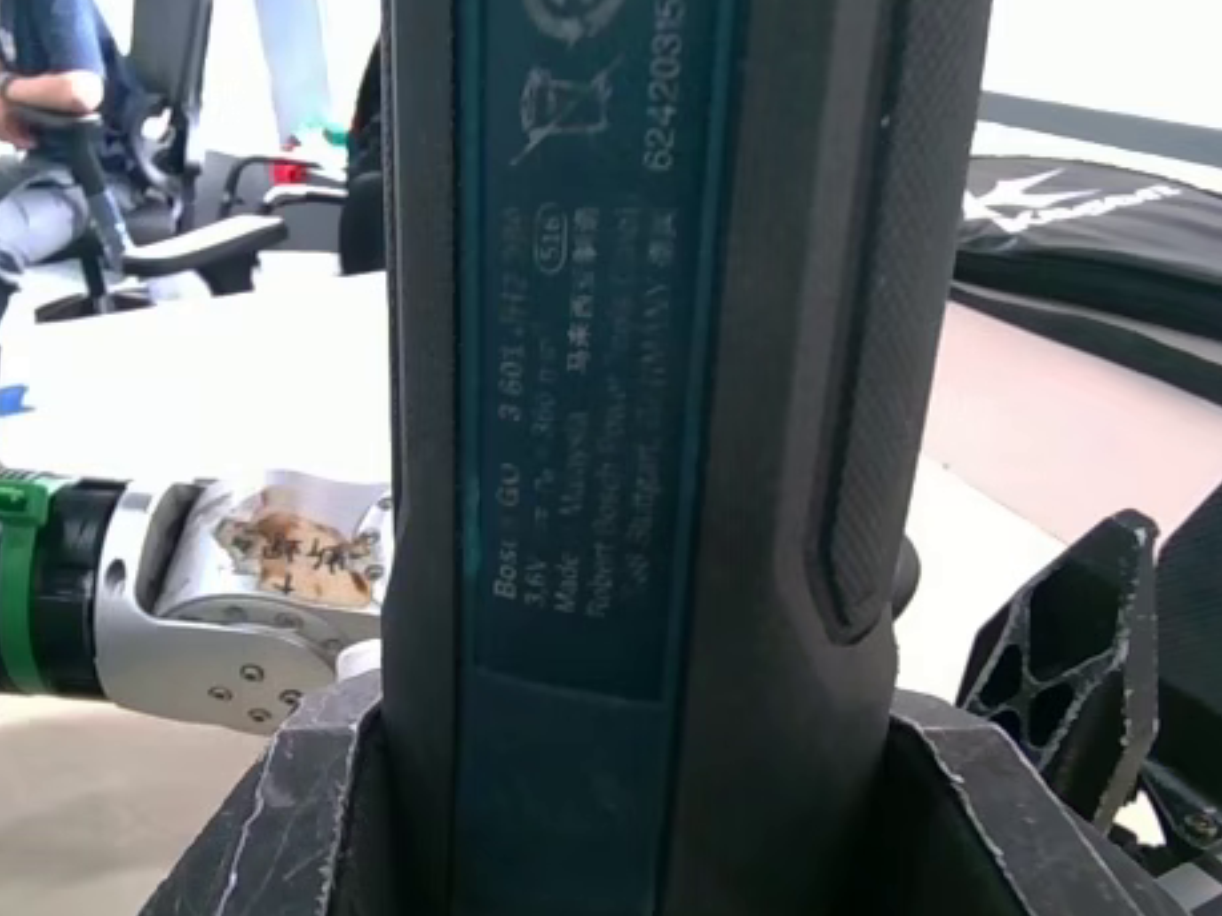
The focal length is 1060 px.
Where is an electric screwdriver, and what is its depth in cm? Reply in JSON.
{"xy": [680, 166], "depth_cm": 5.7}
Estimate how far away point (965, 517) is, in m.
0.408
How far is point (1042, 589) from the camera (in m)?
0.142
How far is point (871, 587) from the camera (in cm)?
6.6
